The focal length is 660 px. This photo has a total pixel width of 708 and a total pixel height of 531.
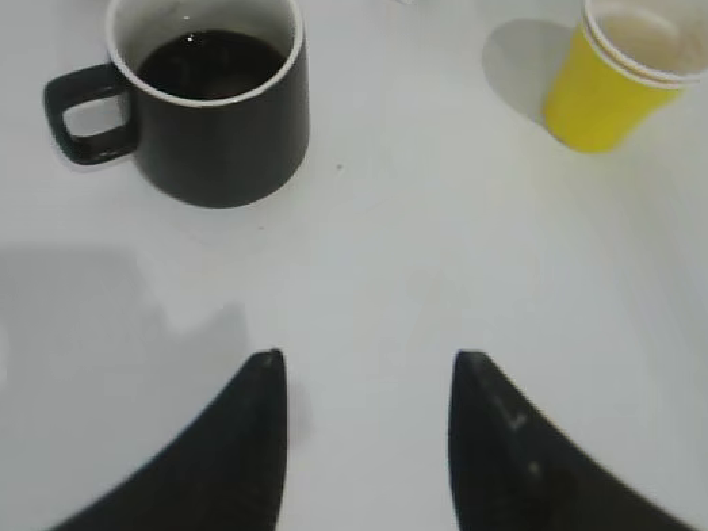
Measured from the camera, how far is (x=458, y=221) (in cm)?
34.6

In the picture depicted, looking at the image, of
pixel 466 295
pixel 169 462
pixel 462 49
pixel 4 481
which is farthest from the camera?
pixel 462 49

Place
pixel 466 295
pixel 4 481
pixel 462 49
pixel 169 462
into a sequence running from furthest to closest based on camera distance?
pixel 462 49, pixel 466 295, pixel 4 481, pixel 169 462

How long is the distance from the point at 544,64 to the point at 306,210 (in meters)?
0.17

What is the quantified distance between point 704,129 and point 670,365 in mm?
146

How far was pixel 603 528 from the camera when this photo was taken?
70 mm

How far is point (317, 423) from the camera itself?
0.30 m

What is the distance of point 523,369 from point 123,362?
18.4cm

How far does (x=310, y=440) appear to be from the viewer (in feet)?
0.98

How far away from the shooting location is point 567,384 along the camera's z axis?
1.052 feet

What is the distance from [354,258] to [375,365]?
0.177 feet

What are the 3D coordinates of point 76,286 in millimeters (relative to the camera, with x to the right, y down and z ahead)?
(-129, 10, 313)

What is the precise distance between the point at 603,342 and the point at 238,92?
0.702 ft

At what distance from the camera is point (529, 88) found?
0.38 metres

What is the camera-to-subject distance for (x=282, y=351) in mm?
312

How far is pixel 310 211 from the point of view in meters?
0.34

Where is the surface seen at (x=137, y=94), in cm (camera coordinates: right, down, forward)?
(-8.6, -6.8, 26.1)

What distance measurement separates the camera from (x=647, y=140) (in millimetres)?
377

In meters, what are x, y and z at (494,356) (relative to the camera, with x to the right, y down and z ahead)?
(0.067, 0.043, 0.322)

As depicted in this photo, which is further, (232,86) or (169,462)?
(232,86)

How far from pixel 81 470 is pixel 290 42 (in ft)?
0.66

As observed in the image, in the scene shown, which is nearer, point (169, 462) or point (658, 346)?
point (169, 462)

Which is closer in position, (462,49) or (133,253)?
(133,253)
